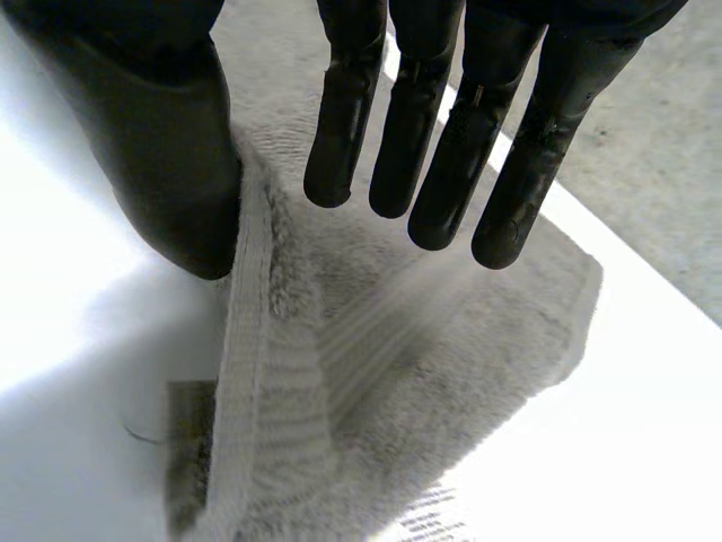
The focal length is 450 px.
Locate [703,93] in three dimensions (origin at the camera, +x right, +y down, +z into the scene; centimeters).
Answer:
(38.1, -19.1, 48.4)

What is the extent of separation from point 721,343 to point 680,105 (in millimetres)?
266

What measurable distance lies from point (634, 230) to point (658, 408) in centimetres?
34.6

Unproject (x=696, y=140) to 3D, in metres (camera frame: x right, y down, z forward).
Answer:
(0.384, -0.143, 0.497)

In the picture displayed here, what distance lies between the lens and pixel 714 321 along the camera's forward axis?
53.4cm

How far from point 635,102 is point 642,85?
0.019 meters

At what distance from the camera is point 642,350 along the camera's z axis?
0.330m

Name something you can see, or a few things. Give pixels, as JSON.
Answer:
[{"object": "white label", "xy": [434, 521]}]

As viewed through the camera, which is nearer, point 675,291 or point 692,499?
point 692,499

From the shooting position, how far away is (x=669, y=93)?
0.499 metres

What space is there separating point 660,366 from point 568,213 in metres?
0.230

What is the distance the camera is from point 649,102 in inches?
20.16

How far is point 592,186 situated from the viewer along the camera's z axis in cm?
56.7

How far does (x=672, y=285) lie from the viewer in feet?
1.796

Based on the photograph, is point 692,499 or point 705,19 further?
point 705,19

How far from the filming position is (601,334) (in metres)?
0.309

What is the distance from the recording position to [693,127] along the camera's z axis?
1.626ft
